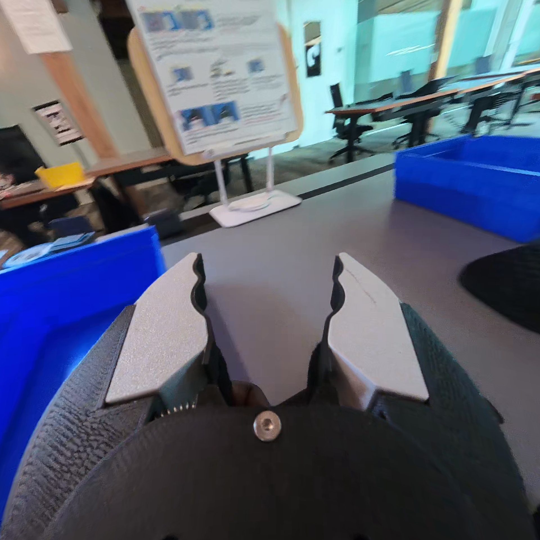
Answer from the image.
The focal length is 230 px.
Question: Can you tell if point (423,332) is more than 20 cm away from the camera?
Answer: no

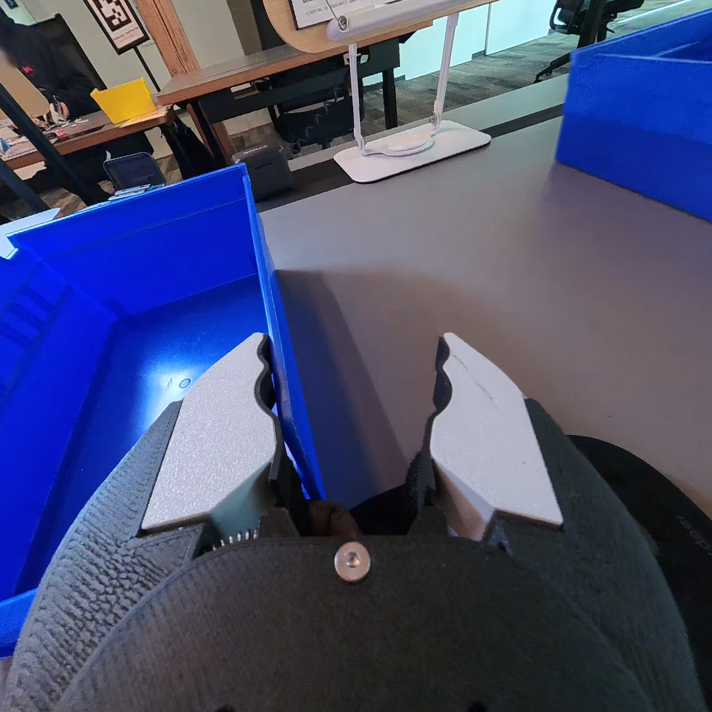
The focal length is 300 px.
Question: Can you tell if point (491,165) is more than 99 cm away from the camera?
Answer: no

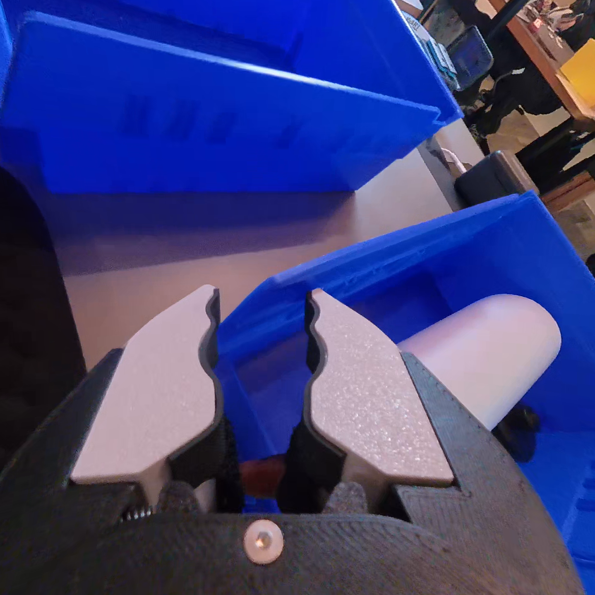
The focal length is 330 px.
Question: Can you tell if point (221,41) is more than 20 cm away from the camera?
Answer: yes

